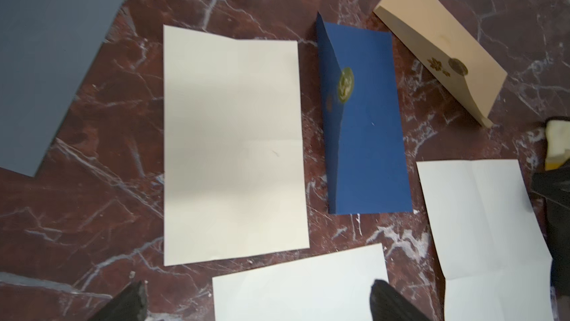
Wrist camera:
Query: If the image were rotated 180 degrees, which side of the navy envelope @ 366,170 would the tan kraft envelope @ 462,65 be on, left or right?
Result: Left.
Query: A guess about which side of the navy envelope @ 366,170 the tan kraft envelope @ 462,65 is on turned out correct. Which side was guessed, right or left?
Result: Right.
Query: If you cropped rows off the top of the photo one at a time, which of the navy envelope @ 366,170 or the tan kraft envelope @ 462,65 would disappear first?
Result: The tan kraft envelope.
